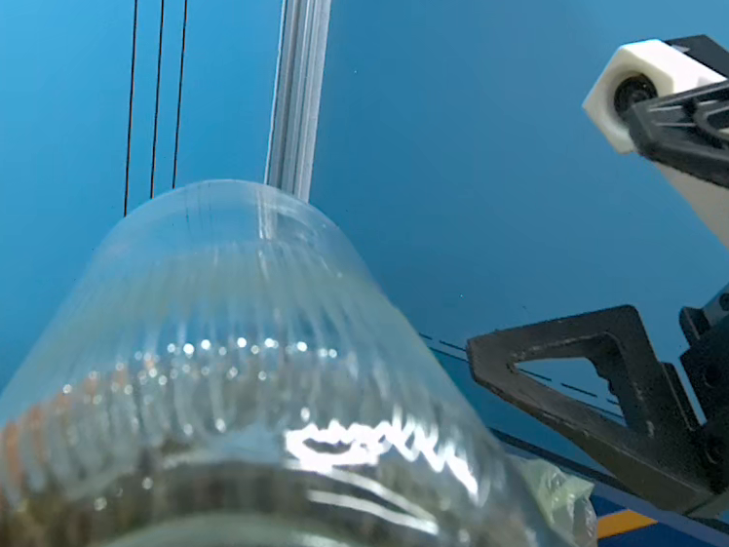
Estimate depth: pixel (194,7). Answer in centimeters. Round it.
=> Roughly 62 centimeters from the viewpoint.
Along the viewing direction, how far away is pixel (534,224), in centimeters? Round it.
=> The depth is 75 centimeters.
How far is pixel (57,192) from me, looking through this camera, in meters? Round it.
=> 0.52 meters or so.
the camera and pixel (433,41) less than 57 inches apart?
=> Yes
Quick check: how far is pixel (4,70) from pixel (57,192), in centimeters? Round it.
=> I'd say 11 centimeters.
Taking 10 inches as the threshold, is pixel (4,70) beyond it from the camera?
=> Yes
